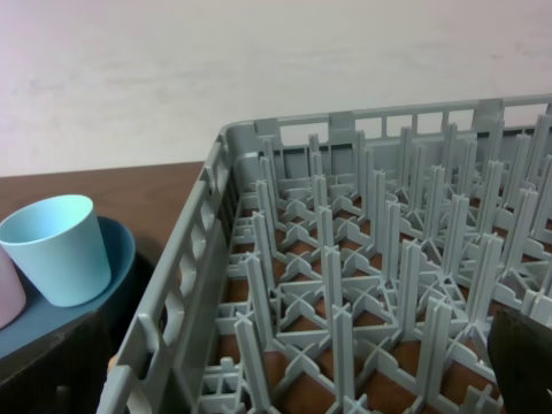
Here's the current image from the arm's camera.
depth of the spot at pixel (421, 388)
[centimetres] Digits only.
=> 22.9
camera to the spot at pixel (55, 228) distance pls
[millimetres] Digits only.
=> 355
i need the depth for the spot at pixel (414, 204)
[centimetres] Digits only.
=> 40.8
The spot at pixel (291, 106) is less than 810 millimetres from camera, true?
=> Yes.
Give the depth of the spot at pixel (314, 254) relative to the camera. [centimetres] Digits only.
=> 35.7
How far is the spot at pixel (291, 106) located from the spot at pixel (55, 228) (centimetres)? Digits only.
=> 35.9
